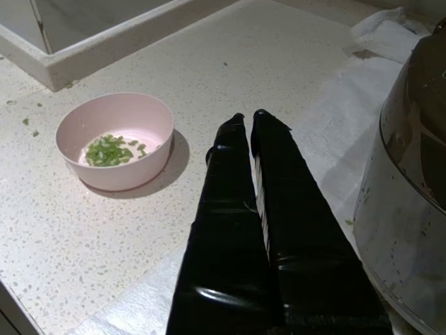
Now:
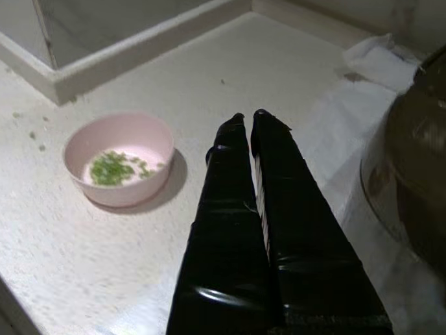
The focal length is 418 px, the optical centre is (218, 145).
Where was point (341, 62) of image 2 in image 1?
[350, 39]
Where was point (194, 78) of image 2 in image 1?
[196, 61]
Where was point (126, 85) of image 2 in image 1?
[124, 69]
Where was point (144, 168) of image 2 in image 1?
[143, 150]
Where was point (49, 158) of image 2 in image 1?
[43, 143]
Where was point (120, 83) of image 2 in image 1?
[118, 68]
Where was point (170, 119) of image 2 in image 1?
[171, 102]
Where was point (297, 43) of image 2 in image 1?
[302, 24]
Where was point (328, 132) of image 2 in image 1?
[338, 109]
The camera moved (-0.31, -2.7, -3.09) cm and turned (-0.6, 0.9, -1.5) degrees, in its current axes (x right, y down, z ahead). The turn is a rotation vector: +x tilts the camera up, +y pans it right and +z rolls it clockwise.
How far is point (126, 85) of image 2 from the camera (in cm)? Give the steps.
Same point in image 1: (124, 69)
Lens distortion: small
Corrected for the turn = (124, 69) rotated by (0.6, -0.9, 1.5) degrees = (119, 62)
Parallax in y = 62 - 85 = -23 px
Pixels from centre = 62 - 145 = -83 px
Depth = (focal length * move down - pixels from centre * move ahead) / parallax = (418 * (-2.7) - (-83) * (-3.09)) / (-23) = (-1128.6 - 256.47) / (-23) = -1385.07 / (-23) = 60.2 cm
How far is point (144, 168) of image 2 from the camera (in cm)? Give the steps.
Same point in image 1: (143, 150)
Lens distortion: small
Corrected for the turn = (143, 150) rotated by (0.6, -0.9, 1.5) degrees = (136, 144)
Parallax in y = 144 - 168 = -24 px
Pixels from centre = 144 - 145 = -1 px
Depth = (focal length * move down - pixels from centre * move ahead) / parallax = (418 * (-2.7) - (-1) * (-3.09)) / (-24) = (-1128.6 - 3.09) / (-24) = -1131.69 / (-24) = 47.2 cm
